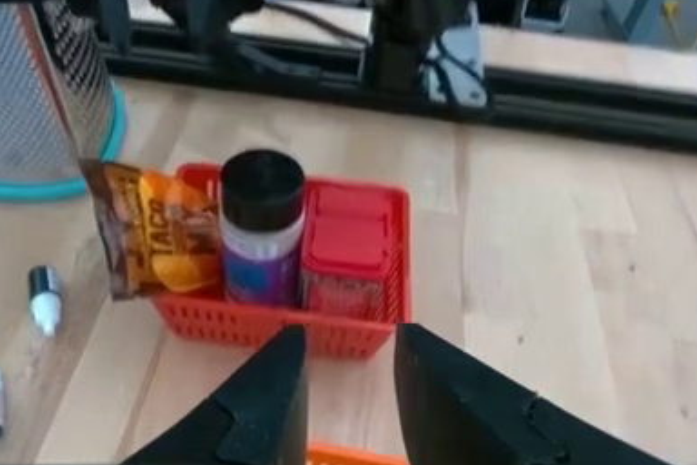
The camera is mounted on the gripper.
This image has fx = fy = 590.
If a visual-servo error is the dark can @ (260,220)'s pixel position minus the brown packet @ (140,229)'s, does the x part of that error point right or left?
right

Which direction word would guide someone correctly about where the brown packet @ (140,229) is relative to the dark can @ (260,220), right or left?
left

